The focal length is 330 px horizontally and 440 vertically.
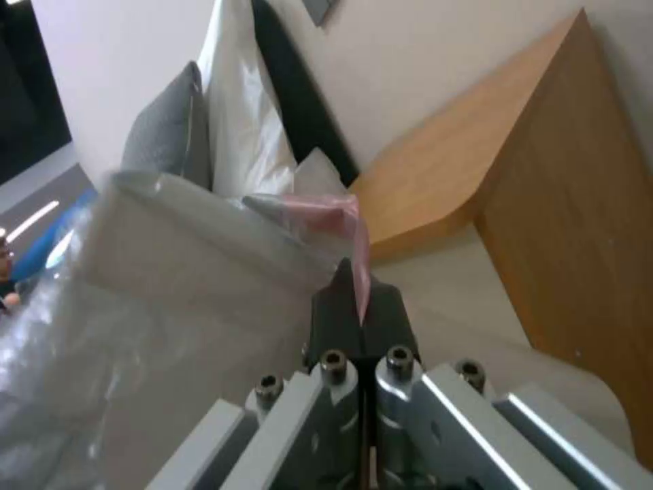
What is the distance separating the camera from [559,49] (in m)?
0.365

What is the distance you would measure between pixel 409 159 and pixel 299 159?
0.385m

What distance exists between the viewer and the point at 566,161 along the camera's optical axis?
0.339 m

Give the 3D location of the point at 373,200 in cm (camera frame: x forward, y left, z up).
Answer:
(46.5, -6.6, 4.8)

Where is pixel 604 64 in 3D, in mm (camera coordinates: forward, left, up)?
(428, -362, 178)

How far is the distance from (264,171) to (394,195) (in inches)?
15.52

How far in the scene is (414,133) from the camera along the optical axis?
60.8 centimetres

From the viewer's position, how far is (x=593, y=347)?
12.66 inches

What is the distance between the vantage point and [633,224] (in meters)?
0.410

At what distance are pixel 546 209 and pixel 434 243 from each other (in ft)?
0.359

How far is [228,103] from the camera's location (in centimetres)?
73.7

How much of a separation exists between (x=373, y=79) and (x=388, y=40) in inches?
2.91

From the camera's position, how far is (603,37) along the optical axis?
424 millimetres

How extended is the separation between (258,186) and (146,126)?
0.837 feet

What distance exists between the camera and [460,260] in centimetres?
29.3

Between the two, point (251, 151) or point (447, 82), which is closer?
point (447, 82)

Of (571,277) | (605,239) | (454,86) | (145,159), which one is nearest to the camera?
(571,277)

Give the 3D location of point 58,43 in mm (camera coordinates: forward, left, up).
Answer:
(1833, 1496, 850)

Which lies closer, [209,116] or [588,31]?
[588,31]

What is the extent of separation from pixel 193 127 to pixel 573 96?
0.652m

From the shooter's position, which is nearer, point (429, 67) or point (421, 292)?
point (421, 292)

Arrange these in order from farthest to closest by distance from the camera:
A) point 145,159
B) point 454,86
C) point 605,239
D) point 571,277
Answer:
point 145,159 → point 454,86 → point 605,239 → point 571,277

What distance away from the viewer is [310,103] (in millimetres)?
788
